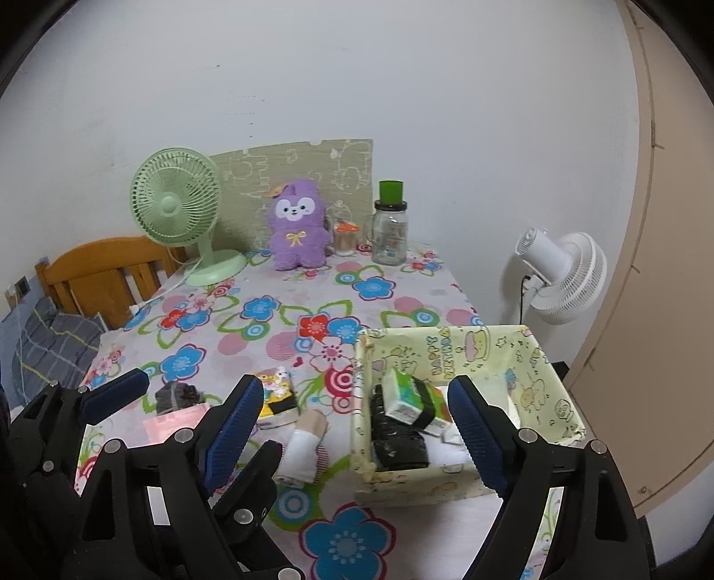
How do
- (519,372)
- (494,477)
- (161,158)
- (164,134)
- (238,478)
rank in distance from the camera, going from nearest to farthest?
(494,477) < (238,478) < (519,372) < (161,158) < (164,134)

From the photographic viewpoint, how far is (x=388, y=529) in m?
0.188

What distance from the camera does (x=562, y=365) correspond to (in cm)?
111.7

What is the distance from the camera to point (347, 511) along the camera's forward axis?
206 millimetres

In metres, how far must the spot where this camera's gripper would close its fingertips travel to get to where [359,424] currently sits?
0.075

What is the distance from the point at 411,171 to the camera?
0.637m

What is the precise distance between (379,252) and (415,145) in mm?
301

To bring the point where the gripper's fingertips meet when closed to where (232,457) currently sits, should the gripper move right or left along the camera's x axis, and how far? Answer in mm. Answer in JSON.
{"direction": "left", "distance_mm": 43}

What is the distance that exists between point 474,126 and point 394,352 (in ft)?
2.133

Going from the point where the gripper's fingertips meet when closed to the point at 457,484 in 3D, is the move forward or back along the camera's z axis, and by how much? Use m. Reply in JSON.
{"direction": "forward", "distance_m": 0.024}

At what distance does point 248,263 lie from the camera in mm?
654

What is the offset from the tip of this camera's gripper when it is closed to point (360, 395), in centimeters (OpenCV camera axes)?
(0.3, 3.4, 7.9)

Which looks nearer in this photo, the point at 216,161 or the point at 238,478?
the point at 238,478

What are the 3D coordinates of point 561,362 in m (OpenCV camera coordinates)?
(1.074, 0.296, 1.114)

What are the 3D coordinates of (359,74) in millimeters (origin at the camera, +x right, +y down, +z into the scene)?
(11, -555, 489)

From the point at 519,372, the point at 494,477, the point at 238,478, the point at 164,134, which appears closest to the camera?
the point at 494,477

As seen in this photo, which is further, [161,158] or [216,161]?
[216,161]

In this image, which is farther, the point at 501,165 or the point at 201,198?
the point at 501,165

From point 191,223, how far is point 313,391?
410 millimetres

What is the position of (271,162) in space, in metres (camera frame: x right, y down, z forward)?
(-0.209, -0.361, 0.605)

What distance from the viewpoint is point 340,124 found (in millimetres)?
564

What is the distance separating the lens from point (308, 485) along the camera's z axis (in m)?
0.229

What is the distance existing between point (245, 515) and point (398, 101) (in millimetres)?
750

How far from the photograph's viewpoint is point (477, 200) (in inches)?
26.77

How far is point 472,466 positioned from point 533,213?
0.825 meters

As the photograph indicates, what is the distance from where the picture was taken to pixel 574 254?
569 mm

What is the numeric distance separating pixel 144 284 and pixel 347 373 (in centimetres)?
79.5
